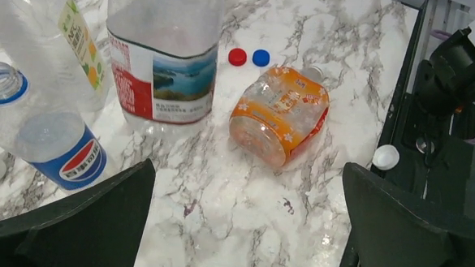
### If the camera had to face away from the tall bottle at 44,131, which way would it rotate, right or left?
Right

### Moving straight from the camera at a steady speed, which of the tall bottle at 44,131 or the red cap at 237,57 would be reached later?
The red cap

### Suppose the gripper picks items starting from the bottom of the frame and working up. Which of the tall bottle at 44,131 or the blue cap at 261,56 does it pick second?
The blue cap

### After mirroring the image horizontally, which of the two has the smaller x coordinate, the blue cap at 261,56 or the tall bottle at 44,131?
The blue cap

